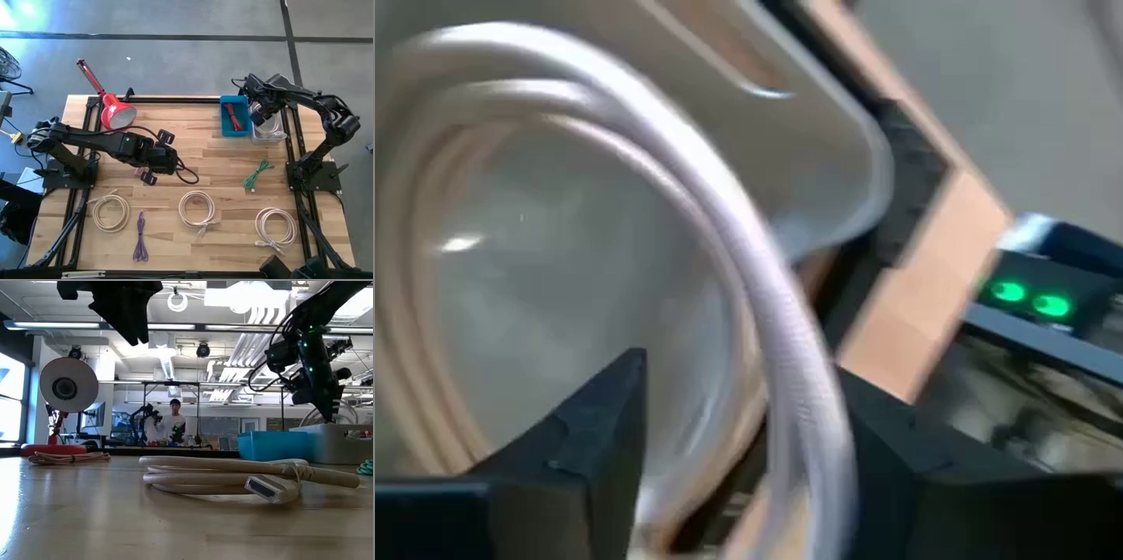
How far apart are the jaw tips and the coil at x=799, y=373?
about 3.4 centimetres
